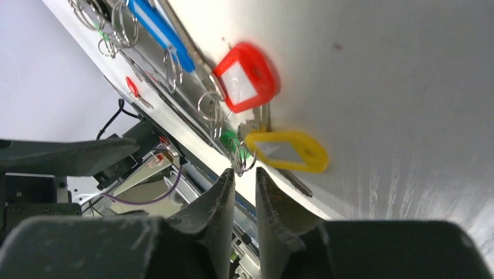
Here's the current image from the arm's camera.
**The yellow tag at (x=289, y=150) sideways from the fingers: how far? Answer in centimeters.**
1.9 to the right

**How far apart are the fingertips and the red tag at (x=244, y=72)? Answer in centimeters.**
7.5

